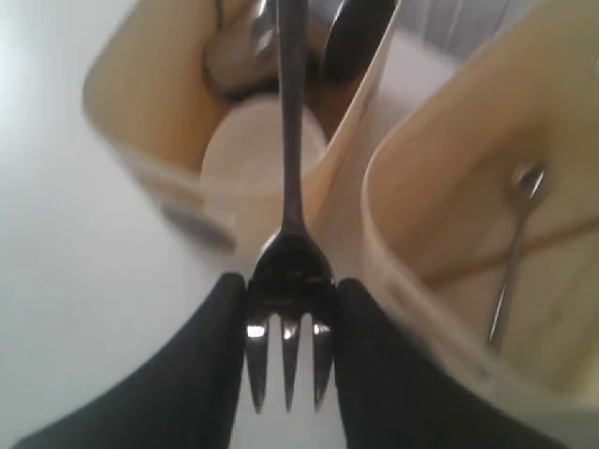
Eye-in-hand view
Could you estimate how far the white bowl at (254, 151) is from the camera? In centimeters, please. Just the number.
41

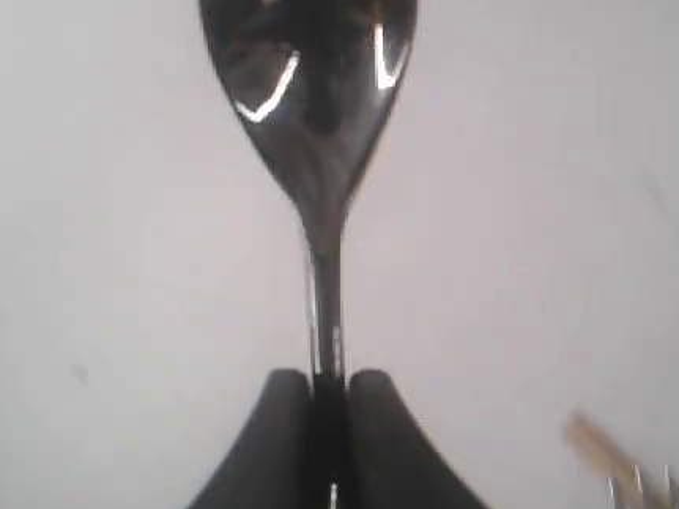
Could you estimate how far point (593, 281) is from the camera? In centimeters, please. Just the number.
25

